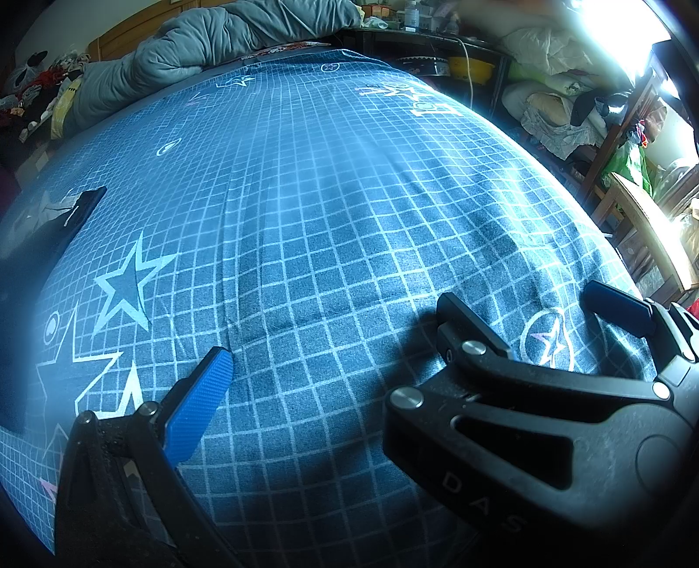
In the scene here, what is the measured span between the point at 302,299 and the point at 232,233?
4.35 inches

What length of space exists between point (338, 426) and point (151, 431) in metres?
0.124

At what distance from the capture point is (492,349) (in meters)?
0.088

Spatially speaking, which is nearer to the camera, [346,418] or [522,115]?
[346,418]

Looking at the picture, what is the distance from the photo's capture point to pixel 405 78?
519 mm

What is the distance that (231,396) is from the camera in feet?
0.558

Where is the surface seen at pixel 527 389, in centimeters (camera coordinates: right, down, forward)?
(5.6, 3.2, 6.5)

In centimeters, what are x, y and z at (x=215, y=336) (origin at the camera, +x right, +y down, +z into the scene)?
(-10.4, 4.1, 19.5)

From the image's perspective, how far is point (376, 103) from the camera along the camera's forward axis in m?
0.411

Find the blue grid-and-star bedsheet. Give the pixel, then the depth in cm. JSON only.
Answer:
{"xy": [305, 196], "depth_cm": 27.4}

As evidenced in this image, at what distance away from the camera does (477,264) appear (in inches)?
8.45

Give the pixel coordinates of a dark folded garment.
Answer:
(65,218)

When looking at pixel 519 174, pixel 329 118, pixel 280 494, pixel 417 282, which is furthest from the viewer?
pixel 329 118

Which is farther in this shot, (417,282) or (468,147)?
(468,147)

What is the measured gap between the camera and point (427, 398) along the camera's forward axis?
72 mm

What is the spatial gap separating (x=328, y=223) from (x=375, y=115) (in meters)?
0.266

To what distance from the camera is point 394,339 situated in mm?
188

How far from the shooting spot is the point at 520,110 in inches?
33.81

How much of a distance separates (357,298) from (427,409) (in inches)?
5.56
